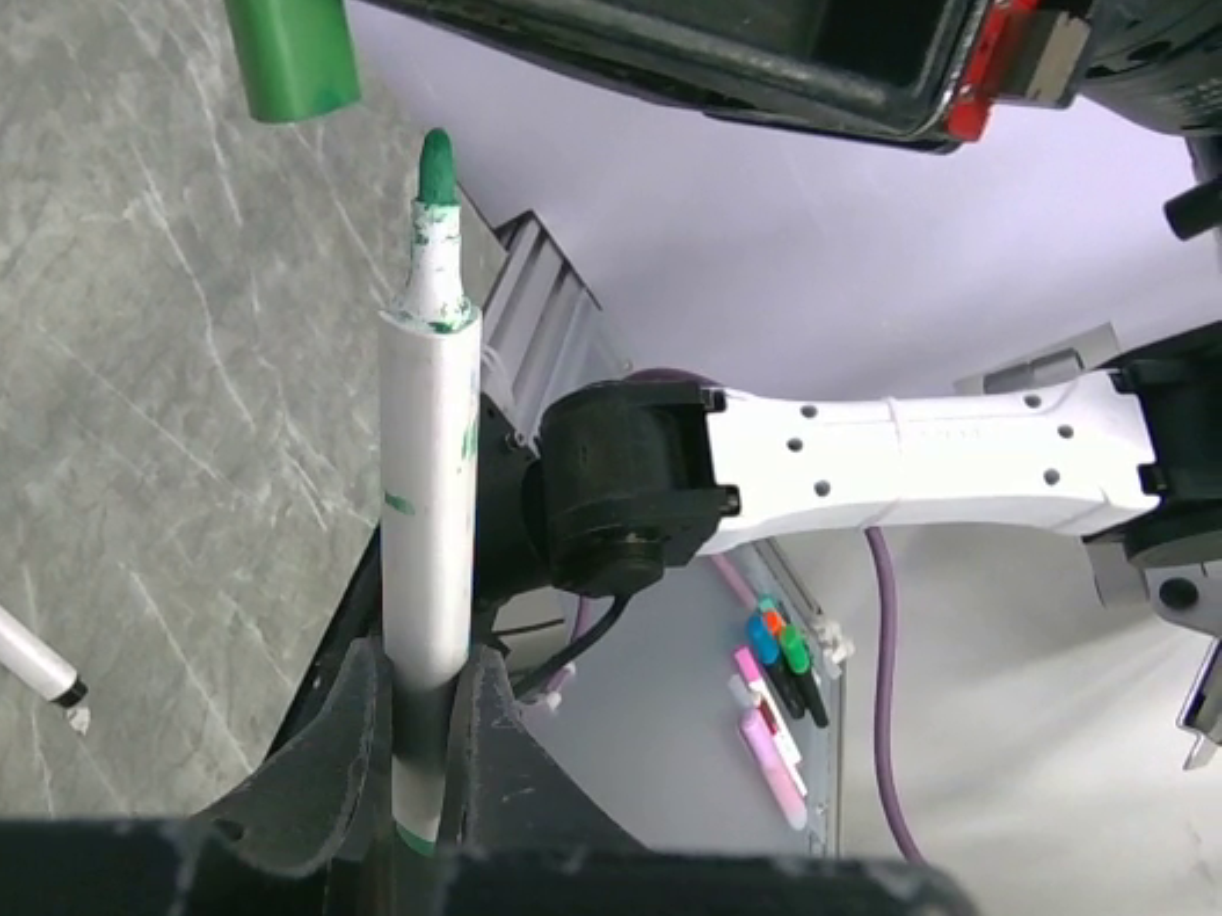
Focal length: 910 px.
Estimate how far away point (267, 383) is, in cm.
41.5
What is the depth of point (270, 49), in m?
0.090
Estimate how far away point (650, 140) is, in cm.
59.4
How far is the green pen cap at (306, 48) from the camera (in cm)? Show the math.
True size: about 1.2 cm
Edges: (240, 64), (351, 39)
Size in pixels = sqrt((351 - 240)^2 + (64 - 39)^2) = 114 px
Distance = focal length * true size / size in pixels = 910 * 1.2 / 114 = 9.6 cm
